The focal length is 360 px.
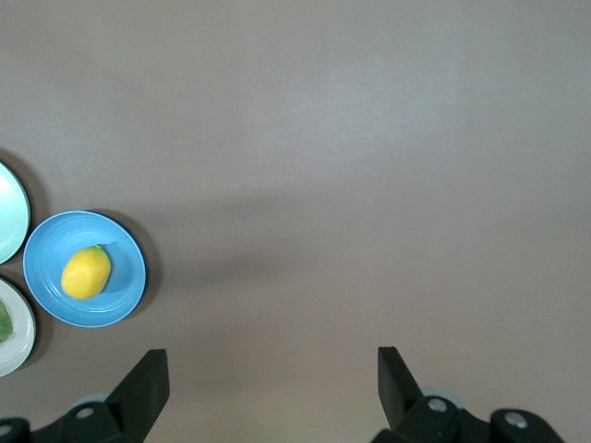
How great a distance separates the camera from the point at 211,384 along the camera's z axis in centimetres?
64.1

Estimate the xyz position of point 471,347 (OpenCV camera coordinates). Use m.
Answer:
(0.304, 0.218, 0.621)

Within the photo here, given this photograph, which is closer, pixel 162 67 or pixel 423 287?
pixel 162 67

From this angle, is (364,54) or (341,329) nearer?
(364,54)

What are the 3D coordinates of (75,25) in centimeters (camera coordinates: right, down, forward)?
(-33.2, -29.5, 52.8)

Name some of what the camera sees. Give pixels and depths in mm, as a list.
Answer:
- beige plate (23, 333): 607 mm

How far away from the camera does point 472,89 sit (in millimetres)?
538

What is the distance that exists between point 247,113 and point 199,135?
82mm

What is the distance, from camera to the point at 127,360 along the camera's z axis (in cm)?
63.4

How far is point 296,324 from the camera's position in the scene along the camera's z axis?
2.021ft

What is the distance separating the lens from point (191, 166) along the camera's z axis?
56.7cm

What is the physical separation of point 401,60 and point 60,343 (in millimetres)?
743

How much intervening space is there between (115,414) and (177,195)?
0.497 meters

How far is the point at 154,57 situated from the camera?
0.536 meters

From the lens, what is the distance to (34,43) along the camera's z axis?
21.04 inches

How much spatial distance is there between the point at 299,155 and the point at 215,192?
14.7 cm

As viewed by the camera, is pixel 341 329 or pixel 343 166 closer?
pixel 343 166

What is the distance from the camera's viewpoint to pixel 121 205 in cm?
58.0
